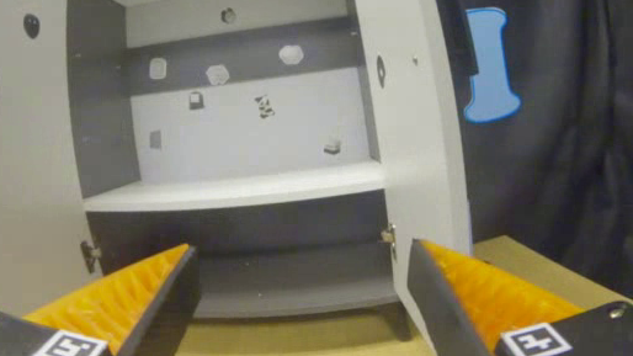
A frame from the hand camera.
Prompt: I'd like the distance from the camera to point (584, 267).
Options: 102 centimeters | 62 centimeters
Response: 102 centimeters

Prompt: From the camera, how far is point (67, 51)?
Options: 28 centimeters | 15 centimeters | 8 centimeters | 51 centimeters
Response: 51 centimeters

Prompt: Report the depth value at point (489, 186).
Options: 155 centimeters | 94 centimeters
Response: 94 centimeters

